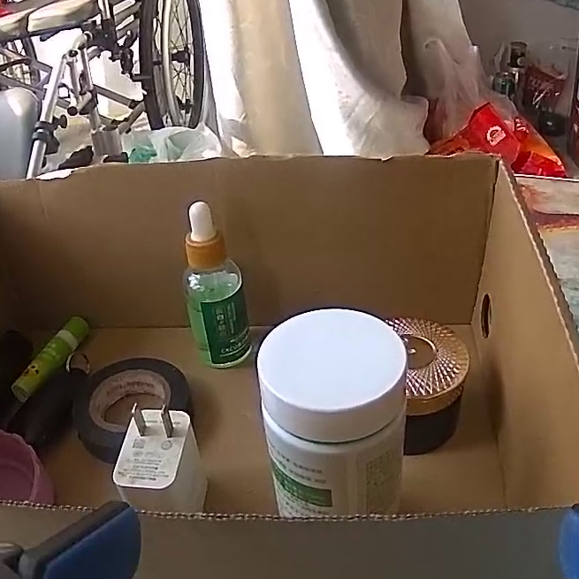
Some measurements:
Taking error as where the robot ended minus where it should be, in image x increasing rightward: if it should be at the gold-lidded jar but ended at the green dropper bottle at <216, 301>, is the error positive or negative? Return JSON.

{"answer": "negative"}

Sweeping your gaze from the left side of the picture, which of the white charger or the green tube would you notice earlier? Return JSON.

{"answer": "the green tube"}

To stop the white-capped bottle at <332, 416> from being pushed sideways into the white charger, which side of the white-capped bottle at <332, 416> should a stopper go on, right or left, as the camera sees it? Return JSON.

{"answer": "left"}

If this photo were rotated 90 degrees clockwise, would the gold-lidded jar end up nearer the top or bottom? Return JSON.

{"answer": "bottom"}

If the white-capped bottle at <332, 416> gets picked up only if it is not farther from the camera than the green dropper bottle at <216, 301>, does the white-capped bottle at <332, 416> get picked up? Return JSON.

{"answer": "yes"}

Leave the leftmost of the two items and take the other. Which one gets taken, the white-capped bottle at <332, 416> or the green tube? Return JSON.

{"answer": "the white-capped bottle"}

